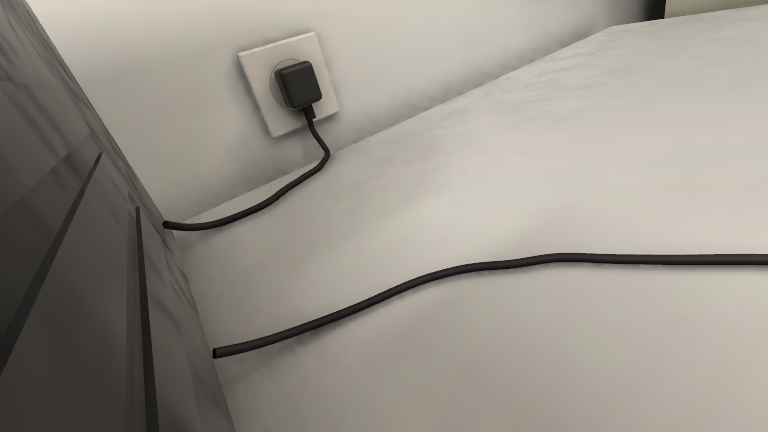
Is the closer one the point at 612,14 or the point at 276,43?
the point at 276,43

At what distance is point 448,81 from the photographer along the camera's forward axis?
1.615 feet

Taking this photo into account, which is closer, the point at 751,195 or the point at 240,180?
the point at 751,195

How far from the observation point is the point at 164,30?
308mm

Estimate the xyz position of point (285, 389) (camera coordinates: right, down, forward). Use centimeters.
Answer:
(-3.7, 6.6, 13.7)

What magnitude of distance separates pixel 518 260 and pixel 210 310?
0.160 meters

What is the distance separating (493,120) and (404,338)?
266 millimetres

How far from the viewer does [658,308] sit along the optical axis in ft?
0.412

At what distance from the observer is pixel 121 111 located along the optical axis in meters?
0.306

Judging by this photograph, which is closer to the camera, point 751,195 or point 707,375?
point 707,375

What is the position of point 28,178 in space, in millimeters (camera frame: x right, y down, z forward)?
(-66, -7, 67)

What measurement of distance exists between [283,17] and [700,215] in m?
0.366

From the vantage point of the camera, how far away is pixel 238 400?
0.138 m

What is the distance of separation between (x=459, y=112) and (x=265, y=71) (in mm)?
207

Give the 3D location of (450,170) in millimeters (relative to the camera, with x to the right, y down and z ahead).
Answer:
(50, -34, 272)

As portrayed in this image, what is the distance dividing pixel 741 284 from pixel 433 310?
0.354 ft

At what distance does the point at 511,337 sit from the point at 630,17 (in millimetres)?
831

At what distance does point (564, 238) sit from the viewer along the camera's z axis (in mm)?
171

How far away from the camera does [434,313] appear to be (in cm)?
15.1

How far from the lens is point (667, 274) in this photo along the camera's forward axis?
13.7cm

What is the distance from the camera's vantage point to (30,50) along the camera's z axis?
15.0 centimetres

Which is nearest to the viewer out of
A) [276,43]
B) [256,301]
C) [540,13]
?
[256,301]

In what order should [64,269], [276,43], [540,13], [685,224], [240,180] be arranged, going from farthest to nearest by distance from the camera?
[540,13], [240,180], [276,43], [685,224], [64,269]
